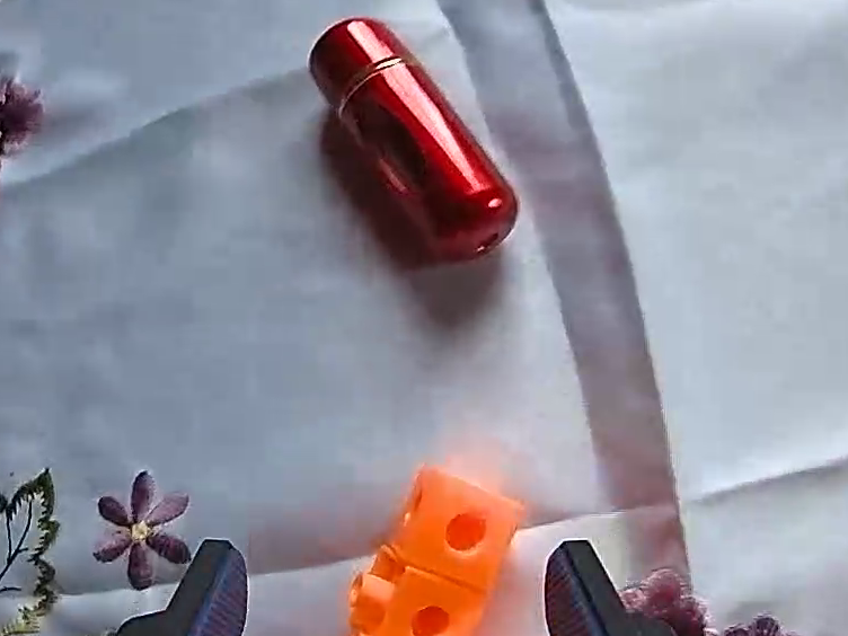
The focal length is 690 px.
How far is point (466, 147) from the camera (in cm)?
15.9
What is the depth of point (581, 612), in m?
0.098
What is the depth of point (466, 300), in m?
0.171
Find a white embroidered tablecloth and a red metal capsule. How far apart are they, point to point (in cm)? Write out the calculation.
White embroidered tablecloth: at (749, 146), depth ≈ 17.0 cm
Red metal capsule: at (411, 138), depth ≈ 16.0 cm
Gap in the image plane ≈ 9.6 cm
Depth gap = 17.0 − 16.0 = 1.0 cm
Straight-line distance = √(gap in the image plane² + depth gap²) = √(9.6² + 1.0²) = 9.7 cm
